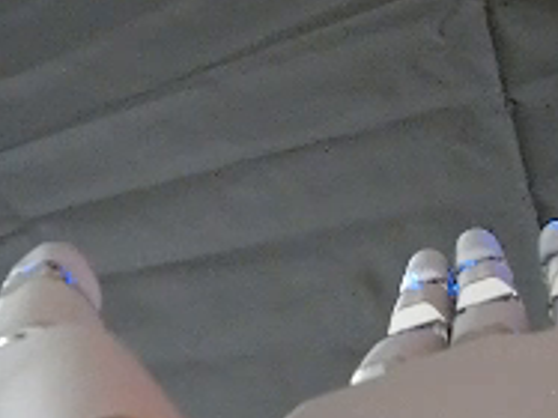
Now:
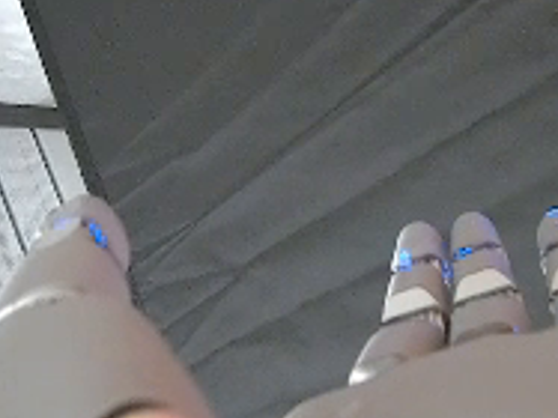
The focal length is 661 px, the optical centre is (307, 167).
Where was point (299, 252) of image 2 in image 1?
[95, 222]
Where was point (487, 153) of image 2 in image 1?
[312, 179]
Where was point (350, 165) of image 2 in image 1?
[172, 147]
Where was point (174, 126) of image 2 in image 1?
out of view
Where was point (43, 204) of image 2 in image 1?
out of view
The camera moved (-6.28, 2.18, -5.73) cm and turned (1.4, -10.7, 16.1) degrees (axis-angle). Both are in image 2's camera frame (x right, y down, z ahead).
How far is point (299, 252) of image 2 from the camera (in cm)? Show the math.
Match in image 1: (95, 222)
Lens distortion: small, but non-square pixels can throw off triangulation
Depth ≈ 84.8 cm
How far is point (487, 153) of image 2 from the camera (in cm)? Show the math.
Match in image 1: (312, 179)
Lens distortion: small
With the camera's turn undone = (312, 179) rotated by (-1.4, 10.7, -16.1) degrees = (441, 176)
Disparity in x = 441 − 487 = -46 px
Pixels from centre = 441 − 307 = 134 px
Depth = (focal length × move right − pixels from centre × move ahead) ÷ disparity = (661 × (-6.28) − 134 × (-5.73)) ÷ (-46) = (-4151.08 − (-767.82)) ÷ (-46) = -3383.26 ÷ (-46) = 73.5 cm
